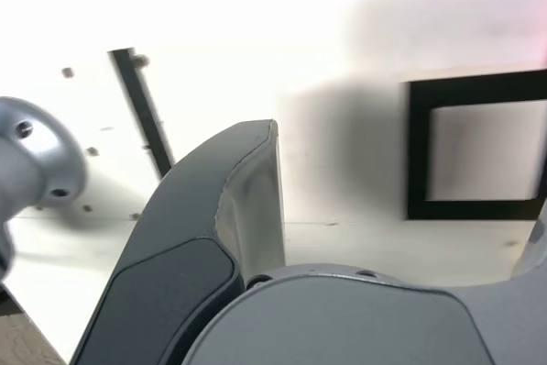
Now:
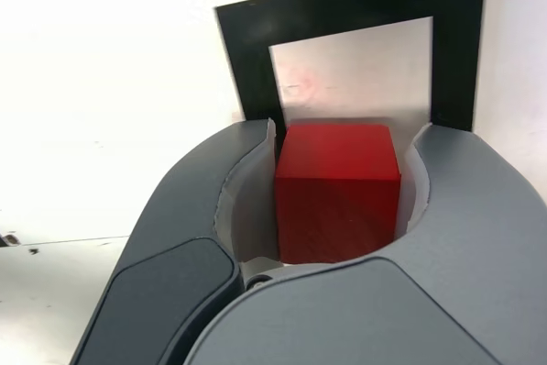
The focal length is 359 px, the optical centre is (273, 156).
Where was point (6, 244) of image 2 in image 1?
hidden
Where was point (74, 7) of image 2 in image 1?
[310, 73]
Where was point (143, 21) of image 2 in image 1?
[354, 85]
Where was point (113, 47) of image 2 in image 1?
[327, 98]
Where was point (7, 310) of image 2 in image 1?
hidden
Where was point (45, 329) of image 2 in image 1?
hidden
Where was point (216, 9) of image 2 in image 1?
[410, 83]
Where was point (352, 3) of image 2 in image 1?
[499, 87]
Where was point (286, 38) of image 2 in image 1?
[448, 104]
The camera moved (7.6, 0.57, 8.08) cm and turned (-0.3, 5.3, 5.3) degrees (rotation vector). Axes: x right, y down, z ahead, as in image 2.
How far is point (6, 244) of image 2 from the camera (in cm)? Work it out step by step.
Match in image 1: hidden, so can't triangulate
Depth ~ 22.1 cm
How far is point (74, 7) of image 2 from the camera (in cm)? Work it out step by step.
Match in image 1: (310, 73)
Lens distortion: small
Corrected for the turn = (310, 73) rotated by (0.3, -5.3, -5.3) degrees = (269, 70)
Shift in x = 269 - 74 = 195 px
Pixels from centre = 269 - 273 = -4 px
Depth = (focal length * move right - pixels from centre * move ahead) / shift = (359 * 7.6 - (-4) * 8.08) / 195 = (2728.4 - (-32.32)) / 195 = 2760.72 / 195 = 14.2 cm
